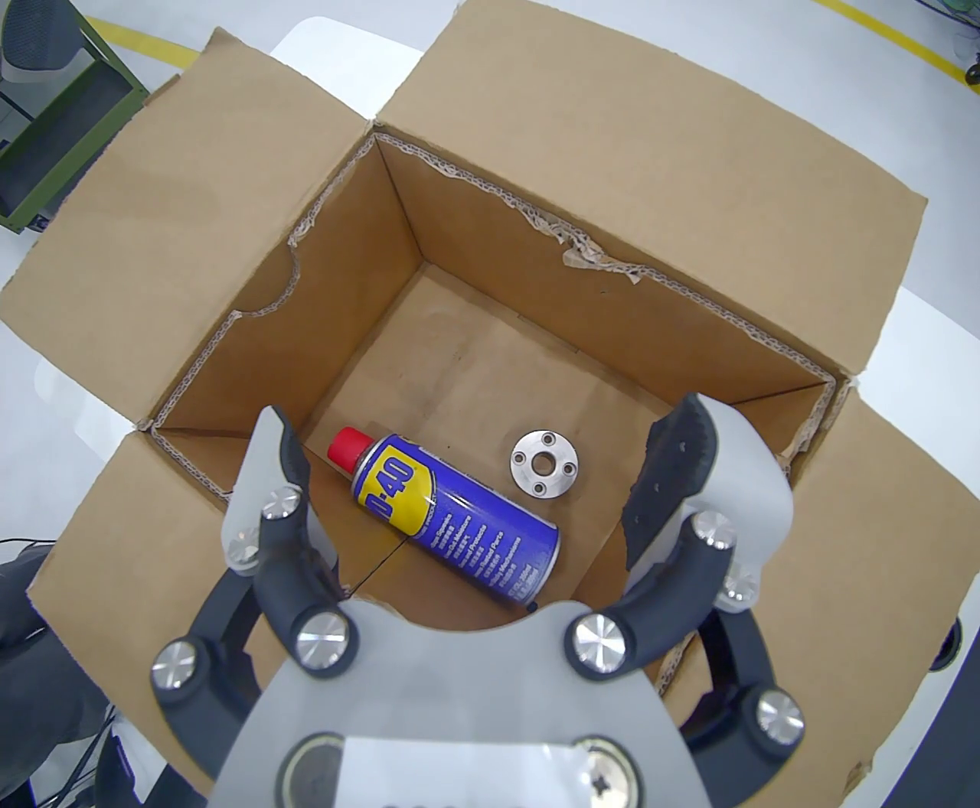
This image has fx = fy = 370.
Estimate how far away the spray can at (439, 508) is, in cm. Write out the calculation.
Actual size ≈ 19.5 cm
Opposite edges: (330, 445), (549, 572)
Size in the image = √((549 - 330)² + (572 - 445)²) = 253 px
Distance from the camera = focal length · actual size / size in the image = 370 · 19.5 / 253 = 28.5 cm
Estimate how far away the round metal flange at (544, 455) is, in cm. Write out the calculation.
Actual size ≈ 5.8 cm
Opposite edges: (544, 430), (544, 498)
Size in the image = 498 - 430 = 68 px
Distance from the camera = focal length · actual size / size in the image = 370 · 5.8 / 68 = 31.6 cm
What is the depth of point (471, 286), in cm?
36.4
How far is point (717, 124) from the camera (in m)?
0.198
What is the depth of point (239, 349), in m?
0.231
